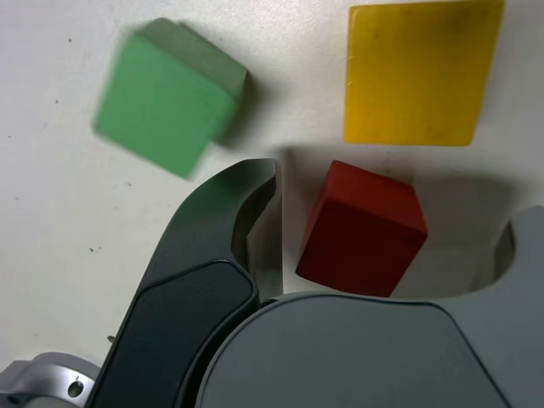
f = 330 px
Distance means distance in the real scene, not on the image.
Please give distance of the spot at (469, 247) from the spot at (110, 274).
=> 8.6 inches
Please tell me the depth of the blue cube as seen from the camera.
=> I can't tell, because I don't see any blue cube.
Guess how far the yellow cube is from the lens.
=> 4.2 inches
